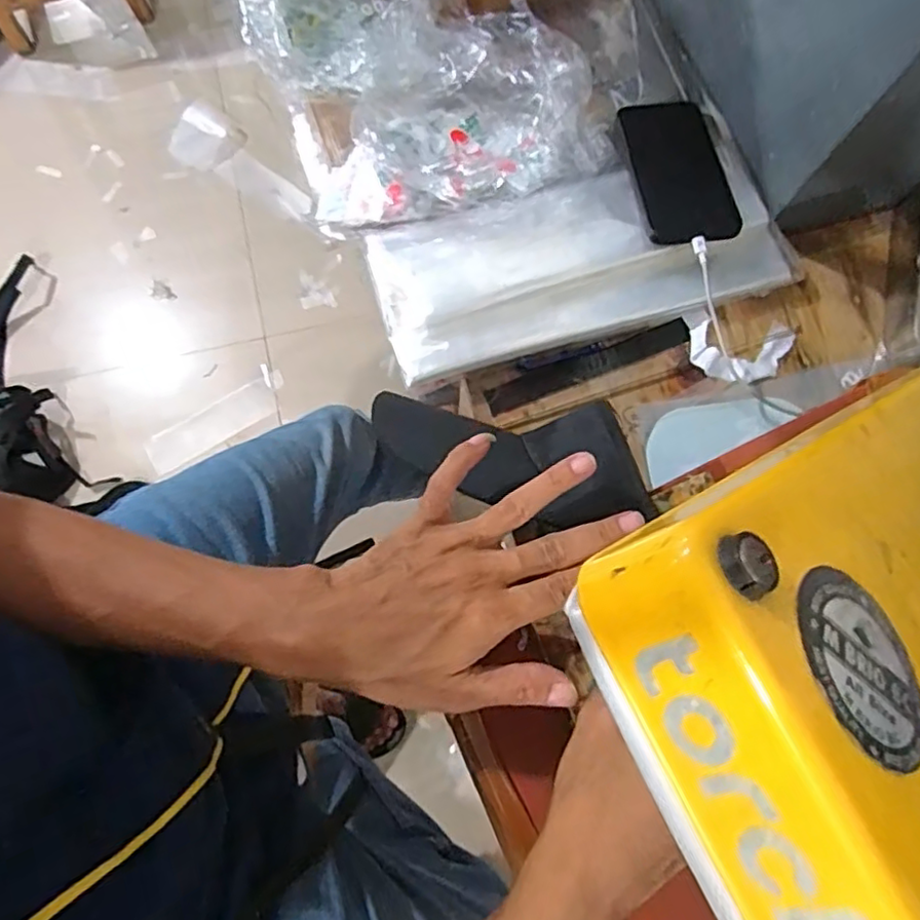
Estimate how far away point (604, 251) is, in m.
0.556
